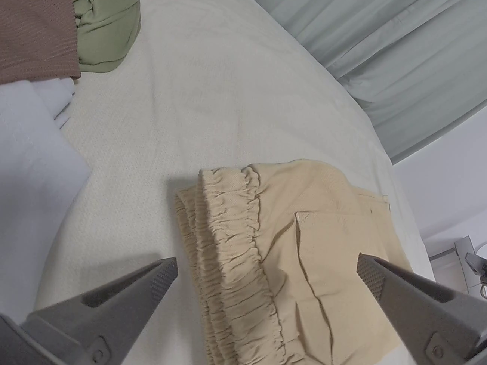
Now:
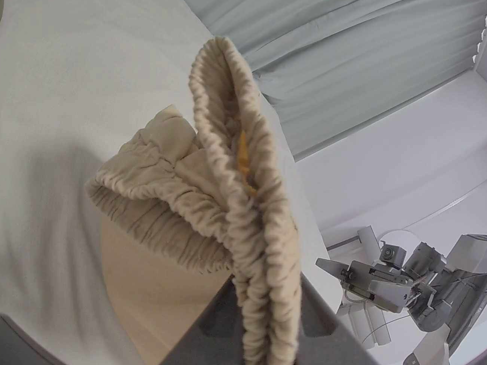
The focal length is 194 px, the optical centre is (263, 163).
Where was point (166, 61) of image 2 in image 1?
[287, 68]
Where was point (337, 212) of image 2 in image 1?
[433, 220]
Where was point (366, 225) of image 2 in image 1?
[463, 236]
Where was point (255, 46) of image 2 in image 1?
[341, 50]
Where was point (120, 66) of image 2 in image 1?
[260, 71]
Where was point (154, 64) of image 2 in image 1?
[281, 70]
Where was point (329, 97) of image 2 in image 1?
[420, 95]
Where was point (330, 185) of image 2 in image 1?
[427, 191]
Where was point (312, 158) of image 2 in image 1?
[405, 162]
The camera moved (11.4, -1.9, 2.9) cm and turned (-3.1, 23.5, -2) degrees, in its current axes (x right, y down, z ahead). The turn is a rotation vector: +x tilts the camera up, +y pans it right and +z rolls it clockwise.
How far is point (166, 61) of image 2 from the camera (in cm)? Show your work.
Match in image 1: (287, 68)
Lens distortion: too large to triangulate
Depth ≈ 39.9 cm
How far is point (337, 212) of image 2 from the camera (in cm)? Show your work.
Match in image 1: (433, 220)
Lens distortion: too large to triangulate
Depth ≈ 205.0 cm
